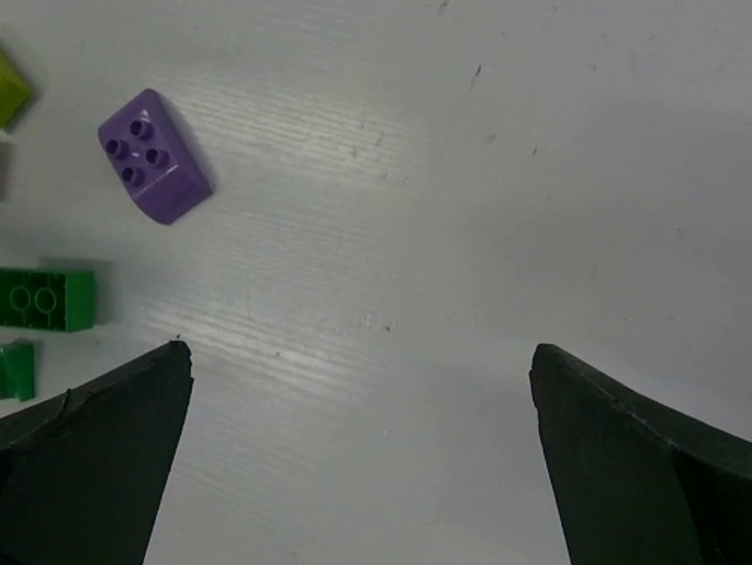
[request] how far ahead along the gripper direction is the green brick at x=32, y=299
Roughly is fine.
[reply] 11 cm
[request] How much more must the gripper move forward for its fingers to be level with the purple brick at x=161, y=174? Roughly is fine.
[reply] 14 cm
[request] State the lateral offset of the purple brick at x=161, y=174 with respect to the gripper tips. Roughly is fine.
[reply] left by 10 cm
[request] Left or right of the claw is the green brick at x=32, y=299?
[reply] left
